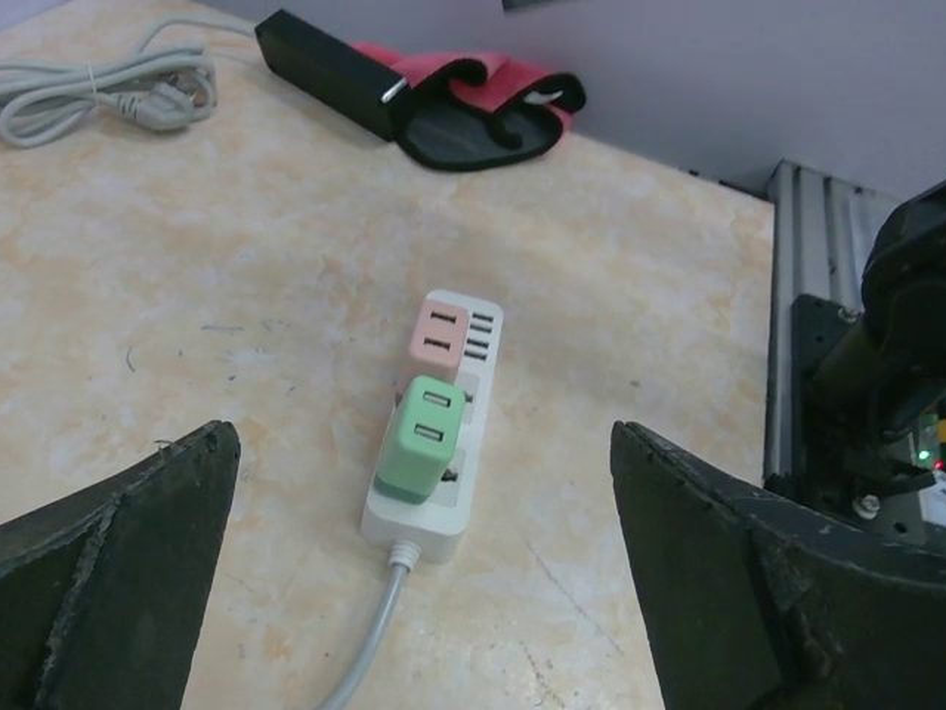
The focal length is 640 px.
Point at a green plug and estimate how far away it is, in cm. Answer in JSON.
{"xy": [422, 440], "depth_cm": 26.7}
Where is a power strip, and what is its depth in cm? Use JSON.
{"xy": [430, 524], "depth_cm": 29.6}
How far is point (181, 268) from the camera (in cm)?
41.5
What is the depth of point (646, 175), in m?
0.584
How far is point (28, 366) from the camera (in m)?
0.350
